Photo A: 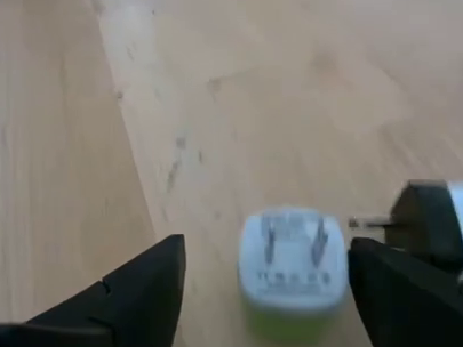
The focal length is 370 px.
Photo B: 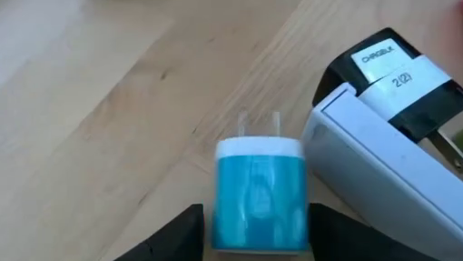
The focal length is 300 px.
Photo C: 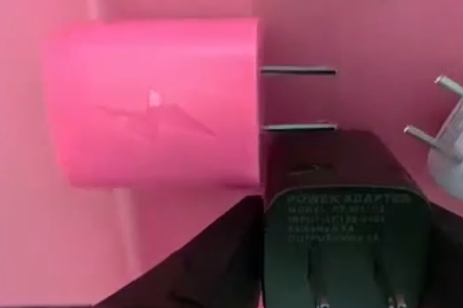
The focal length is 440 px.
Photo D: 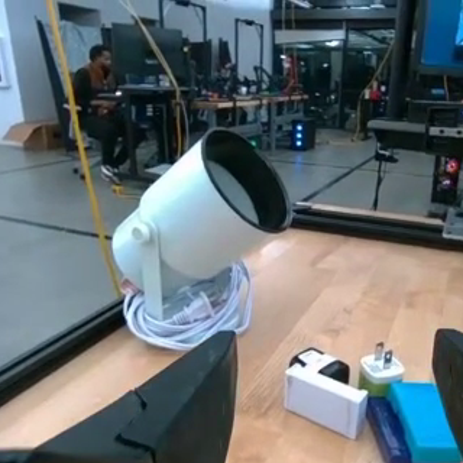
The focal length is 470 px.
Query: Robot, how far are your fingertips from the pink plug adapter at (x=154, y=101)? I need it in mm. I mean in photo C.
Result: 52 mm
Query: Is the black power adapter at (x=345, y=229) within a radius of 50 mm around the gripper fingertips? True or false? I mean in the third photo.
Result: true
